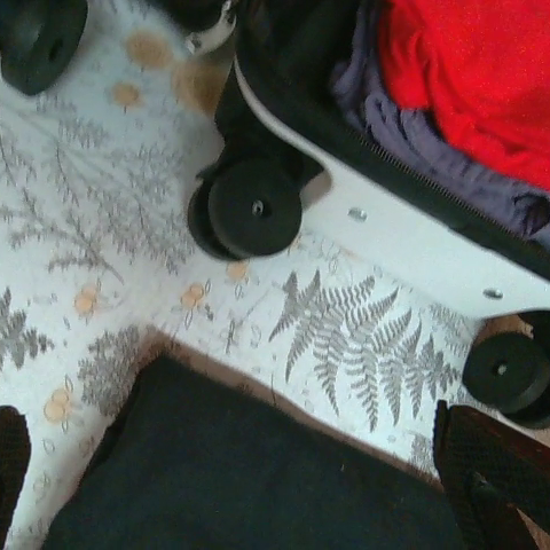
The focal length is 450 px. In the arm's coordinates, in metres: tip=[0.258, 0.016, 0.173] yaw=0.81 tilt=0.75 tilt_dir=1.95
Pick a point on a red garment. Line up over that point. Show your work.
Red garment: at (499, 81)
Going straight down, the gripper lands at: (119, 391)
Error right in the image ≈ 0.205 m
Error up in the image ≈ 0.182 m
Image right, in the arm's axes = (cos(yaw), sin(yaw)) = (cos(0.81), sin(0.81)) = (0.689, 0.724)
Image up, in the arm's axes = (-sin(yaw), cos(yaw)) = (-0.724, 0.689)
Move = error right × image right + error up × image up = 0.205 × (0.689, 0.724) + 0.182 × (-0.724, 0.689) = (0.009, 0.274) m
New position = tip + move = (0.258, 0.016) + (0.009, 0.274) = (0.267, 0.290) m
Distance to move = √(0.009² + 0.274²) = 0.274 m
Lined up already (within 0.02 m)? 0.274 ≥ 0.02, so no
